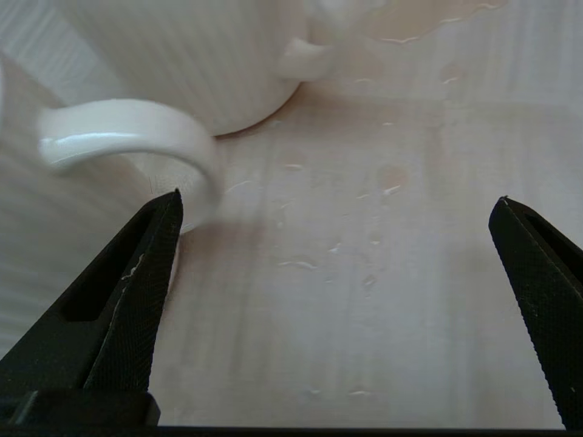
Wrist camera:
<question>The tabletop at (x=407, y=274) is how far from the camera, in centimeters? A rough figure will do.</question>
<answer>14 centimeters from the camera.</answer>
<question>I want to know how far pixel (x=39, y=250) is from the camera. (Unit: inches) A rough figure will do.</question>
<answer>Maybe 4 inches.</answer>
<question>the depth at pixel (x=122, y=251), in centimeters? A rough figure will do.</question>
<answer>9 centimeters, roughly.</answer>
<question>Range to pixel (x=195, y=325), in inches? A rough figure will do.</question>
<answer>Its depth is about 6 inches.</answer>
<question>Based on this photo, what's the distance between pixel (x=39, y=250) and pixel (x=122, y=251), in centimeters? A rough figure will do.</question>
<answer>Close to 3 centimeters.</answer>
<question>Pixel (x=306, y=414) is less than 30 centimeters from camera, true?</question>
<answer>yes</answer>
